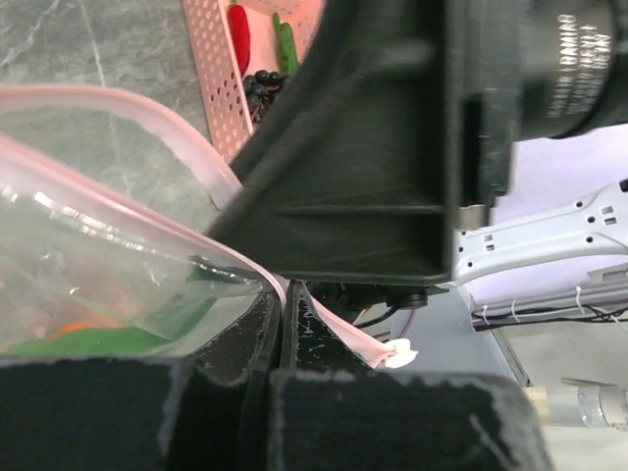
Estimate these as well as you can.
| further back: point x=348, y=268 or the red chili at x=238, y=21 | the red chili at x=238, y=21 |
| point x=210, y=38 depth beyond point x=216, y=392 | 45 cm |
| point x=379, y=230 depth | 12 cm |
